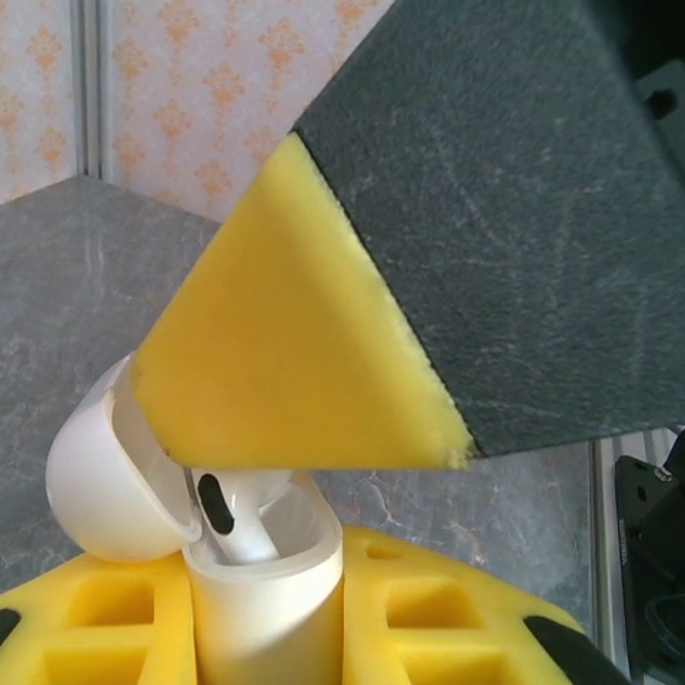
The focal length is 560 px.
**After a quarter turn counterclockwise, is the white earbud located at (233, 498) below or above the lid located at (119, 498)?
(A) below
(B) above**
(B)

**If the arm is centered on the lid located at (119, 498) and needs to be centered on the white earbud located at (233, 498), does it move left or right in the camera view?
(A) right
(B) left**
(A)

